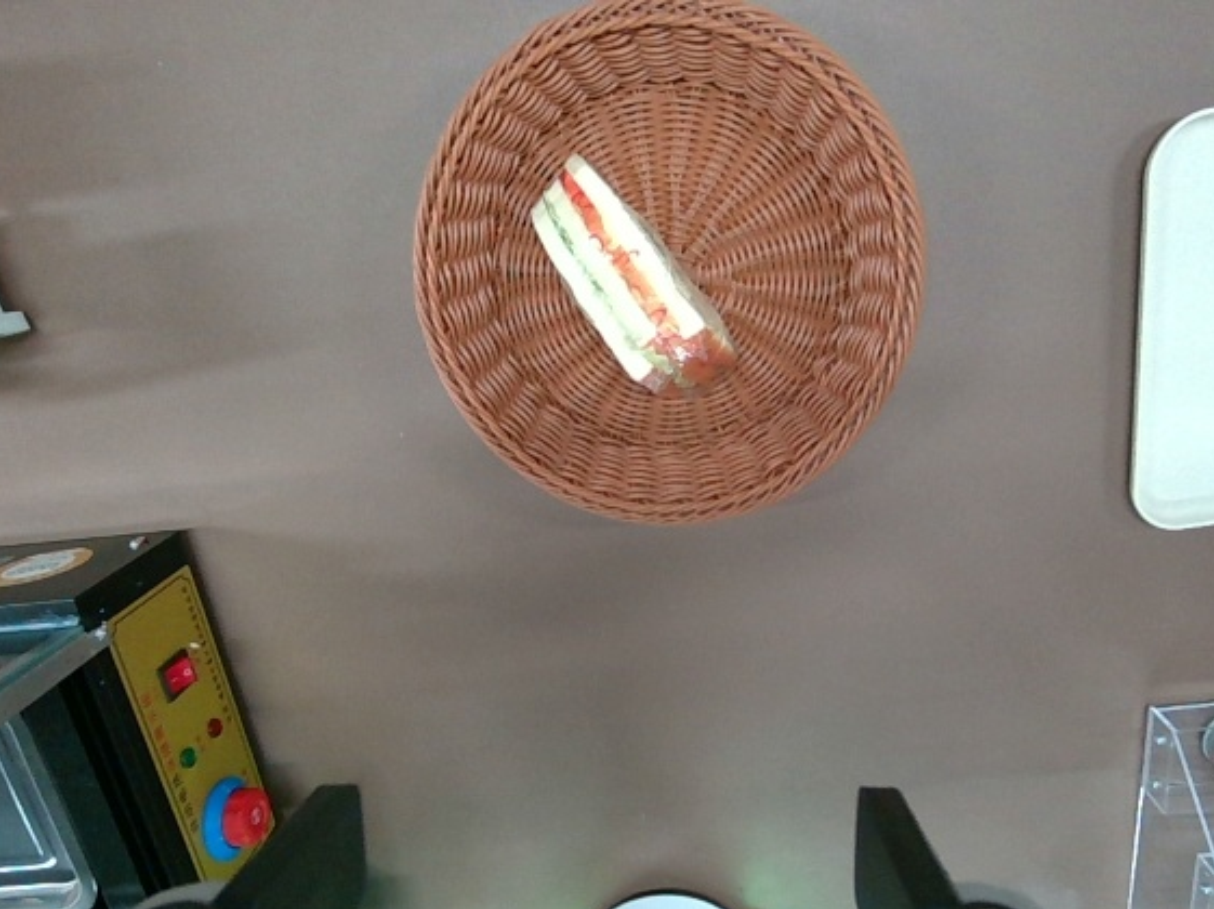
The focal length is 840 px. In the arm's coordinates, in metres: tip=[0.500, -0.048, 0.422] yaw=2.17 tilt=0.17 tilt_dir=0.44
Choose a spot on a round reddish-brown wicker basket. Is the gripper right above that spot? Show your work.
Round reddish-brown wicker basket: at (803, 369)
Going straight down, the gripper lands at: (672, 406)
Error right in the picture ≈ 0.085 m
Error up in the picture ≈ 0.025 m
Picture right, in the arm's axes = (cos(yaw), sin(yaw)) = (cos(2.17), sin(2.17)) = (-0.564, 0.826)
Picture up, in the arm's axes = (-sin(yaw), cos(yaw)) = (-0.826, -0.564)
Move = error right × picture right + error up × picture up = 0.085 × (-0.564, 0.826) + 0.025 × (-0.826, -0.564) = (-0.069, 0.056) m
Goal = tip + move = (0.500, -0.048) + (-0.069, 0.056) = (0.431, 0.008) m
Length of the move = √((-0.069)² + 0.056²) = 0.089 m
Lined up (within 0.02 m)? 0.089 ≥ 0.02, so no
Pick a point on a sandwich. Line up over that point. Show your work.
Sandwich: at (632, 284)
Going straight down, the gripper lands at: (672, 406)
Error right in the picture ≈ -0.017 m
Error up in the picture ≈ 0.082 m
Picture right, in the arm's axes = (cos(yaw), sin(yaw)) = (cos(2.17), sin(2.17)) = (-0.564, 0.826)
Picture up, in the arm's axes = (-sin(yaw), cos(yaw)) = (-0.826, -0.564)
Move = error right × picture right + error up × picture up = -0.017 × (-0.564, 0.826) + 0.082 × (-0.826, -0.564) = (-0.058, -0.060) m
Goal = tip + move = (0.500, -0.048) + (-0.058, -0.060) = (0.442, -0.108) m
Length of the move = √((-0.058)² + (-0.060)²) = 0.083 m
Lined up before the move (within 0.02 m)? 0.083 ≥ 0.02, so no
